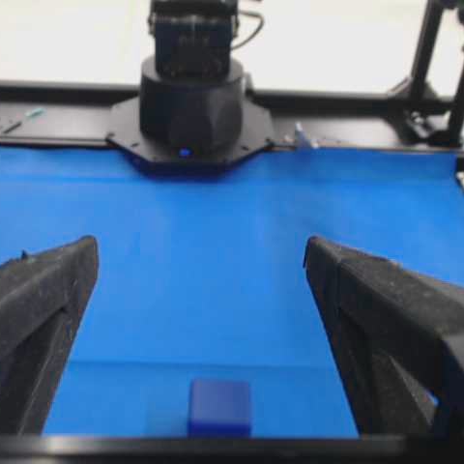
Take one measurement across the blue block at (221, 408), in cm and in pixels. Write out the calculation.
Actual size ~ 3.8 cm
Endpoints: (189, 408), (249, 408)
Size in pixels = 249 - 189 = 60 px
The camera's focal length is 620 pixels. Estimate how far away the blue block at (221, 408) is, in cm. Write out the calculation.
Distance = focal length * actual size / size in pixels = 620 * 3.8 / 60 = 39.3 cm
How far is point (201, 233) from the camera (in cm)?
61.0
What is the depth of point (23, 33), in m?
2.488
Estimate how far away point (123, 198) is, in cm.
65.5
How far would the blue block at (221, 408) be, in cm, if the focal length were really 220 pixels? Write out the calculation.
Distance = focal length * actual size / size in pixels = 220 * 3.8 / 60 = 13.9 cm
